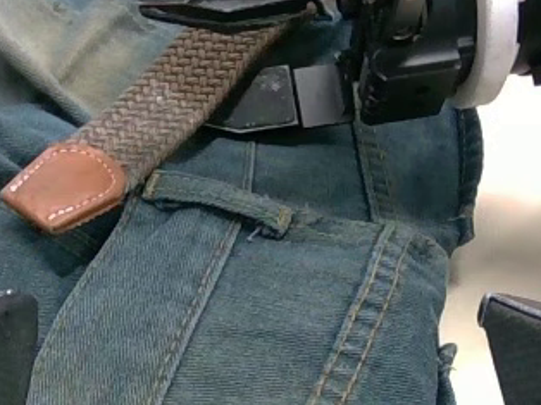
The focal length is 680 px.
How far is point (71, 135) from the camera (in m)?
0.279
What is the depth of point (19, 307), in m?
0.095
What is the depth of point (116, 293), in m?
0.247
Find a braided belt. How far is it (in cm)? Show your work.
Position in the image: (174, 107)
Opposite edges: (128, 89), (179, 148)
Size in pixels = sqrt((179 - 128)^2 + (148 - 89)^2) = 78 px
Physical size ≈ 3.1 cm
Depth = focal length * physical size / size in pixels = 680 * 3.1 / 78 = 27.0 cm
